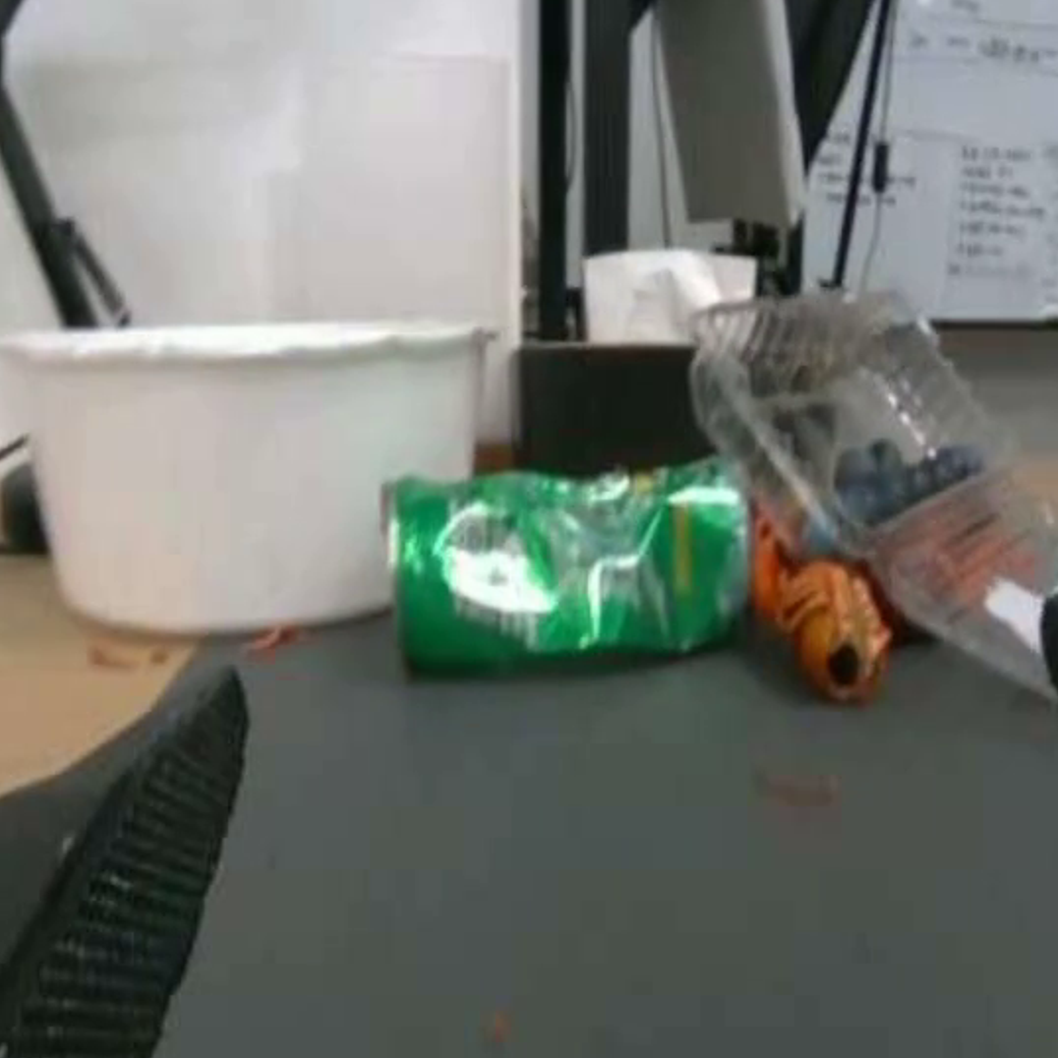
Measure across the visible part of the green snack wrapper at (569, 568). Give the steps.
True size ≈ 13.3 cm
Endpoints: (394, 581), (748, 556)
Apparent size = √((748 − 394)² + (581 − 556)²) = 355 px
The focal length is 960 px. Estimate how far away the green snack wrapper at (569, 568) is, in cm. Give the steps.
Depth = focal length × true size ÷ apparent size = 960 × 13.3 ÷ 355 = 36.0 cm
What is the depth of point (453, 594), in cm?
34.1
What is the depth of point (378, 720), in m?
0.32
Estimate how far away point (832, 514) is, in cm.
34.5
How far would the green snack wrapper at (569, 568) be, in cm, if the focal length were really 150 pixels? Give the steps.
Depth = focal length × true size ÷ apparent size = 150 × 13.3 ÷ 355 = 5.6 cm
